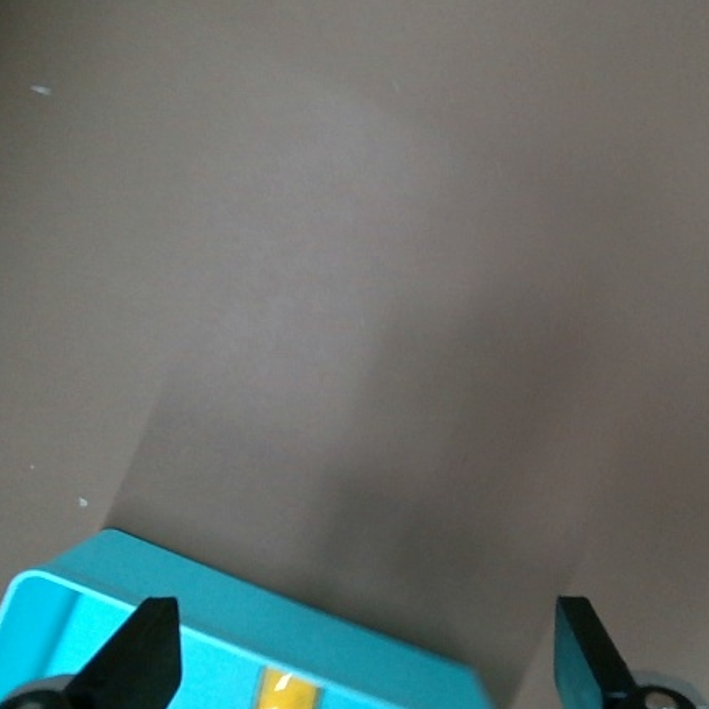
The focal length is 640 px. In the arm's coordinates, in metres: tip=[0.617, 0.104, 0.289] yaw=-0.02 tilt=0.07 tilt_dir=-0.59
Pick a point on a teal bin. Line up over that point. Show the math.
Teal bin: at (394, 698)
Where the gripper would land: (371, 403)
Offset right in the picture ≈ 0.010 m
Offset up in the picture ≈ -0.165 m
Picture right, in the arm's axes = (cos(yaw), sin(yaw)) = (cos(-0.02), sin(-0.02)) = (1.000, -0.020)
Picture up, in the arm's axes = (-sin(yaw), cos(yaw)) = (0.020, 1.000)
Move = offset right × picture right + offset up × picture up = 0.010 × (1.000, -0.020) + (-0.165) × (0.020, 1.000) = (0.007, -0.165) m
Goal = tip + move = (0.617, 0.104) + (0.007, -0.165) = (0.624, -0.061) m
Distance to move = √(0.007² + (-0.165)²) = 0.165 m
Lined up before the move (within 0.02 m)? 0.165 ≥ 0.02, so no
